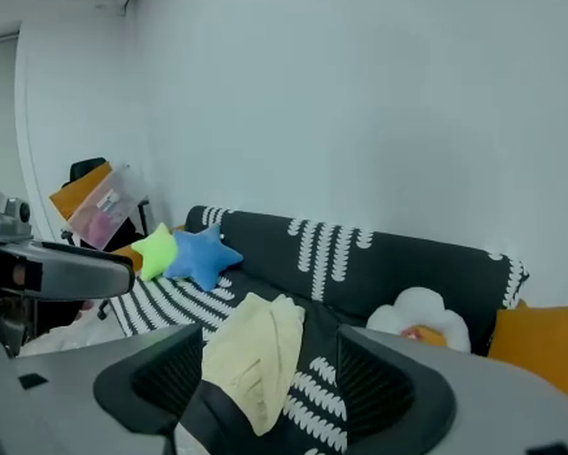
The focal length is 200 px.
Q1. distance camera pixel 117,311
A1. I'd estimate 67.1 cm.

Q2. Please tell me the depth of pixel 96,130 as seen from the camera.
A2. Somewhere near 111.6 cm.

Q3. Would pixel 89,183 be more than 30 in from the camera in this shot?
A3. yes

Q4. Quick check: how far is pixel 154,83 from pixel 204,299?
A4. roughly 157.2 cm

